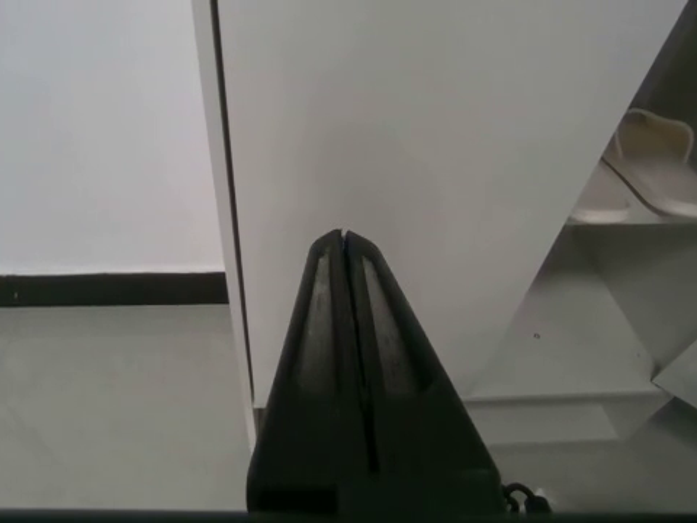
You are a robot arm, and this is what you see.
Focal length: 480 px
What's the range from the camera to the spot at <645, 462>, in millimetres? The depth is 600 millimetres.
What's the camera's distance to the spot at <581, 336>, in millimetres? 572 millimetres or so.
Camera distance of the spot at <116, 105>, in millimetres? Its depth is about 481 millimetres.
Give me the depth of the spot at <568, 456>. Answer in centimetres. Approximately 59.3 centimetres.
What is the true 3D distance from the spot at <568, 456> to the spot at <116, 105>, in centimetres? Estimated: 64.9 centimetres.
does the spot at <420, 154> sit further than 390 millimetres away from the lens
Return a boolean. False
